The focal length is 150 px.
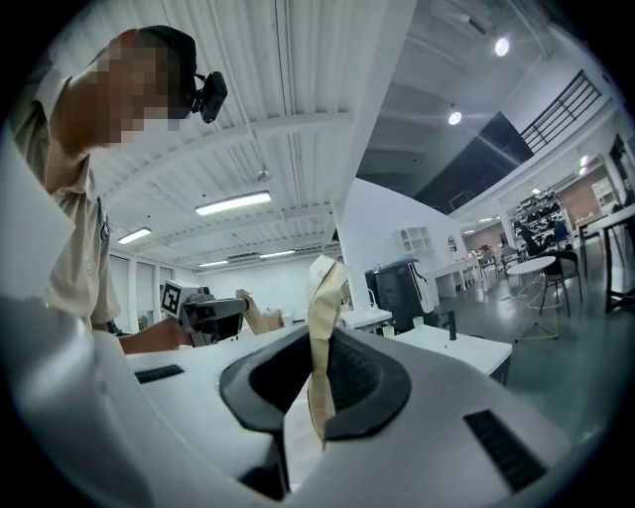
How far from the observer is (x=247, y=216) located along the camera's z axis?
292.0cm

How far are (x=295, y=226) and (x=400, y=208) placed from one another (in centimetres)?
291.1

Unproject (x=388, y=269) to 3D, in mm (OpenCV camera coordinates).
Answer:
(967, 244, 1999)

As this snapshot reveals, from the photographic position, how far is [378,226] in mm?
3526

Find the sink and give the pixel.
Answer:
[466,350]

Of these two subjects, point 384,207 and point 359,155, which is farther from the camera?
point 384,207

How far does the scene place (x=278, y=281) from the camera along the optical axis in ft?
18.66

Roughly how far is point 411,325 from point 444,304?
168.0cm

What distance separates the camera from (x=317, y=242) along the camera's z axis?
4936 mm

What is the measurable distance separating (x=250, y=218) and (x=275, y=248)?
205.5 centimetres

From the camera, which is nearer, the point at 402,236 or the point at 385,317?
the point at 385,317

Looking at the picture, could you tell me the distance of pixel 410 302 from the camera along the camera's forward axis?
5.978 ft

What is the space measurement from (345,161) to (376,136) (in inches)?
201.62

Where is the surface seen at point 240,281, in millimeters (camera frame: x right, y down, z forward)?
(-3194, 1172, 5527)

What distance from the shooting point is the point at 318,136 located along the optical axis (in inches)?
59.44

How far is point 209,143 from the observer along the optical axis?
110.0cm

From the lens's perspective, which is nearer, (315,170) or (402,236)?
(315,170)

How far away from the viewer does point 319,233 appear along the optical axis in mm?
4723
